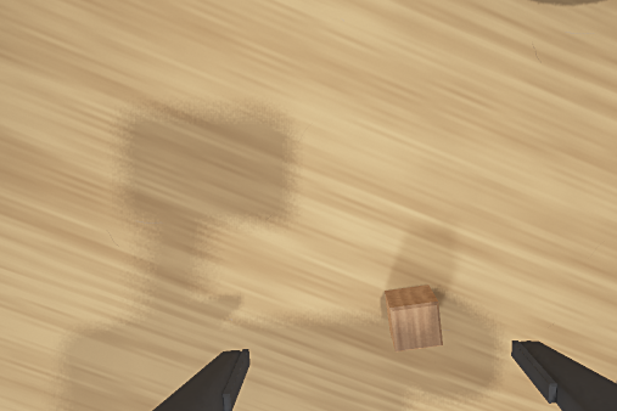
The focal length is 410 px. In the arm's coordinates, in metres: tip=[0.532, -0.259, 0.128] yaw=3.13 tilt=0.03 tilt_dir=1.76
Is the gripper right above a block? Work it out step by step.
Block: pixel (414, 317)
Spot straight below the gripper: (360, 252)
Error right in the image ≈ 0.024 m
Error up in the image ≈ -0.027 m
Image right, in the arm's axes = (cos(yaw), sin(yaw)) = (cos(3.13), sin(3.13)) = (-1.000, 0.012)
Image up, in the arm's axes = (-sin(yaw), cos(yaw)) = (-0.012, -1.000)
Move = error right × image right + error up × image up = 0.024 × (-1.000, 0.012) + (-0.027) × (-0.012, -1.000) = (-0.024, 0.027) m
New position = tip + move = (0.532, -0.259) + (-0.024, 0.027) = (0.508, -0.232) m
Distance to move = √((-0.024)² + 0.027²) = 0.036 m
Lined up (within 0.02 m)? 0.036 ≥ 0.02, so no
